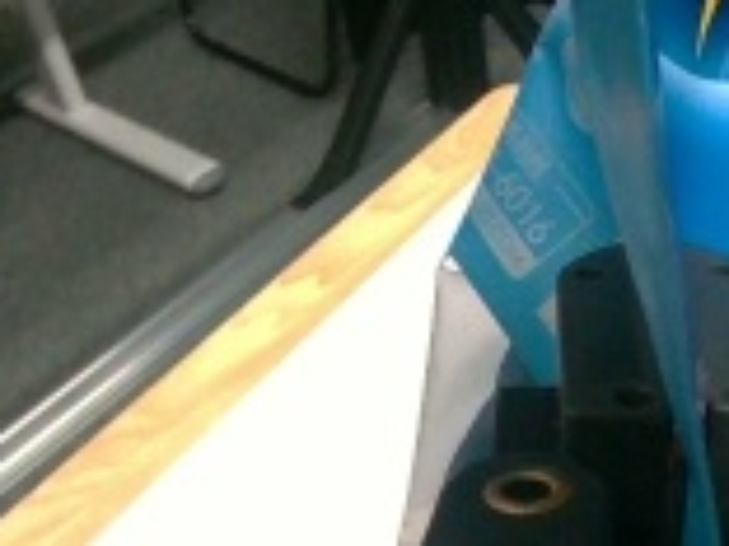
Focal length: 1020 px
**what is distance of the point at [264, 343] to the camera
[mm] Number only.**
566

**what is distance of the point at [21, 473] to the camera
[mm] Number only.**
1363

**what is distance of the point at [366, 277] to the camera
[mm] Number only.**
599

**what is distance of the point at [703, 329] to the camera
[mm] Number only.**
86

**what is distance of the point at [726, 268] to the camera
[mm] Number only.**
99

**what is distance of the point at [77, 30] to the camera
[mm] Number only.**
2232

